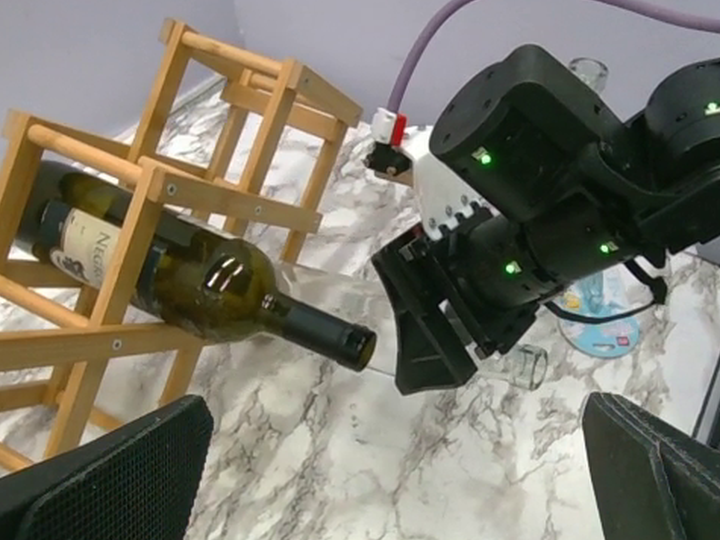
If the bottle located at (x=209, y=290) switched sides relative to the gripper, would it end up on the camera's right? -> yes
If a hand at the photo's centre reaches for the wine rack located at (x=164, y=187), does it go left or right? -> left
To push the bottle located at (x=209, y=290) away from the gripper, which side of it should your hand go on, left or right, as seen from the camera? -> right
